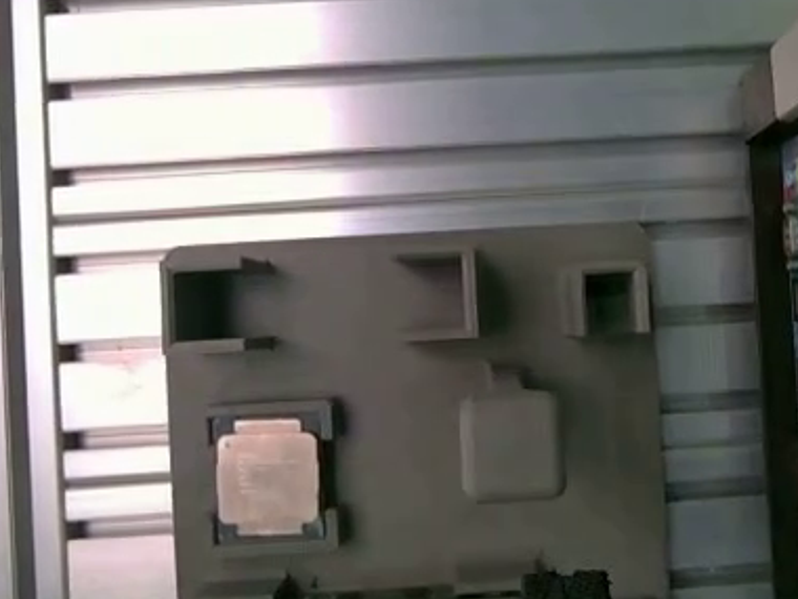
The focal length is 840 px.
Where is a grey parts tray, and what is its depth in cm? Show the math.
Location: (414, 419)
Opposite edges: (172, 482), (660, 454)
Apparent size = √((660 − 172)² + (482 − 454)²) = 489 px
Real size ≈ 21.8 cm
Depth = focal length × real size / apparent size = 840 × 21.8 / 489 = 37.4 cm
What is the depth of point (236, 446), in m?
0.353
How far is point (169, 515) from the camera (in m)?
0.372
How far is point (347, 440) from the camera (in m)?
0.370
